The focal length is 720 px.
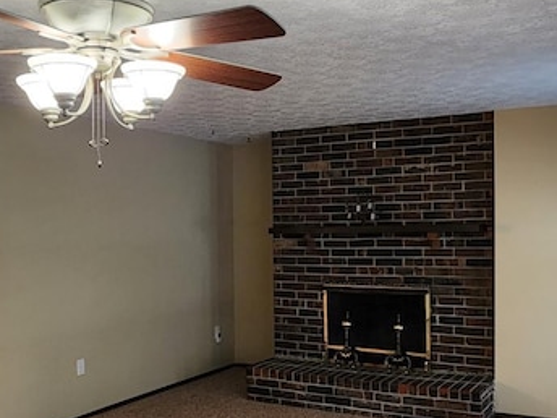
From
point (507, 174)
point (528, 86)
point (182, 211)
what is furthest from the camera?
point (182, 211)

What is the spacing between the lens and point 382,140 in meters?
5.85

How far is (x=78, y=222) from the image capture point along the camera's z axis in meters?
5.24

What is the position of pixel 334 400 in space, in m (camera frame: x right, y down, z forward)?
(0.42, 1.45, 5.40)

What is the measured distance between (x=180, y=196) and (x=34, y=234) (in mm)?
1826

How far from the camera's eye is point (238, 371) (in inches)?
269

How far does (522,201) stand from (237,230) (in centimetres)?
282

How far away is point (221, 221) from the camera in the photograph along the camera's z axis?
702cm

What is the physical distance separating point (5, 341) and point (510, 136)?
3.83 metres

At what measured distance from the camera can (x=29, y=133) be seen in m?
4.82

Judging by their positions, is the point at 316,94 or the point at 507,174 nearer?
the point at 316,94

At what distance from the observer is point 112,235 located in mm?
5587

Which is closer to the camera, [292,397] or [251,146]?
[292,397]

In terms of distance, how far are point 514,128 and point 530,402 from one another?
2001mm

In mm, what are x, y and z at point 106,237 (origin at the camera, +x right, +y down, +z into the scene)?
(-1342, 221, 5515)

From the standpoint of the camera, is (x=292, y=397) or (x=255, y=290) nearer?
(x=292, y=397)

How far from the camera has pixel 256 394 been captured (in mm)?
5698

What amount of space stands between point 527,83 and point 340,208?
6.82 ft

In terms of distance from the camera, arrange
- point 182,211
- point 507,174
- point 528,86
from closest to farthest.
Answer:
point 528,86 < point 507,174 < point 182,211

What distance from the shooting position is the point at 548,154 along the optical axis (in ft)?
17.2

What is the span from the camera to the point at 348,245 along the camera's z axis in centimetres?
601

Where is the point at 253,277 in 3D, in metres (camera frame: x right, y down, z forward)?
(-0.25, 0.68, 7.03)

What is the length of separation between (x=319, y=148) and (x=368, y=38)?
2.91 m
